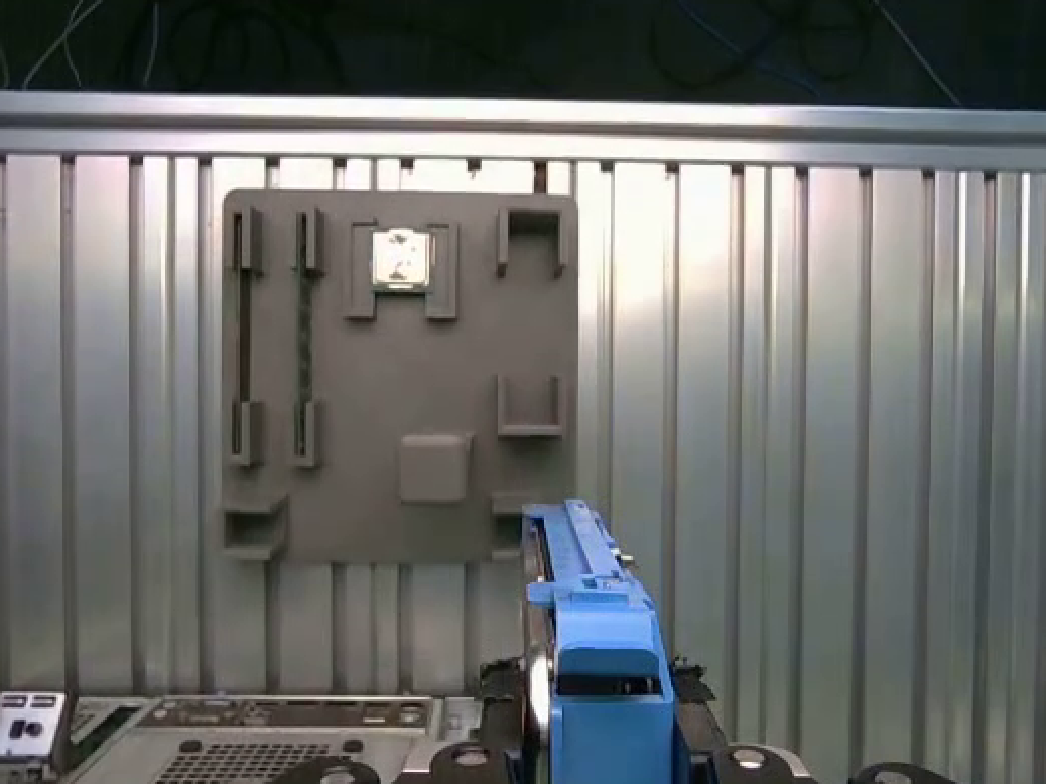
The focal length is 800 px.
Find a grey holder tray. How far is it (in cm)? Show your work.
Location: (402, 329)
Endpoints: (400, 194), (400, 561)
Apparent span = 561 − 194 = 367 px
Physical span ≈ 21.4 cm
Depth = focal length × physical span / apparent span = 800 × 21.4 / 367 = 46.6 cm
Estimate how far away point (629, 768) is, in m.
0.132
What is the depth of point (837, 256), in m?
0.482
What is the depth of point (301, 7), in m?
1.263
